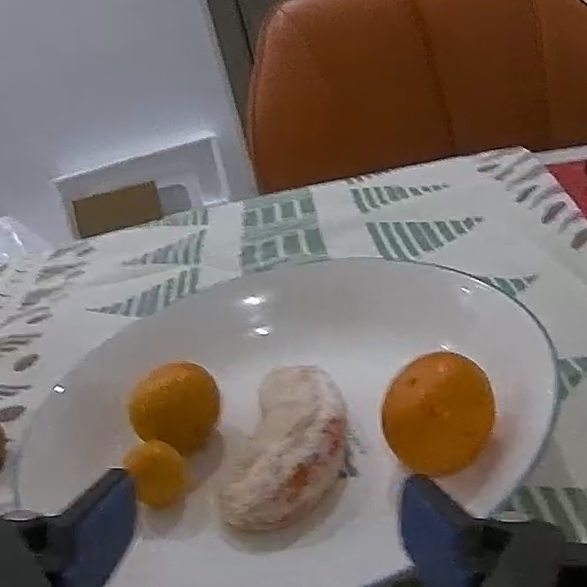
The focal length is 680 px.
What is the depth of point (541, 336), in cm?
23.7
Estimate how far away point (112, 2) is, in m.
1.594
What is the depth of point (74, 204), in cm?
181.2
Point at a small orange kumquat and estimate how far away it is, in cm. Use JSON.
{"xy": [156, 473], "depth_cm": 25.0}
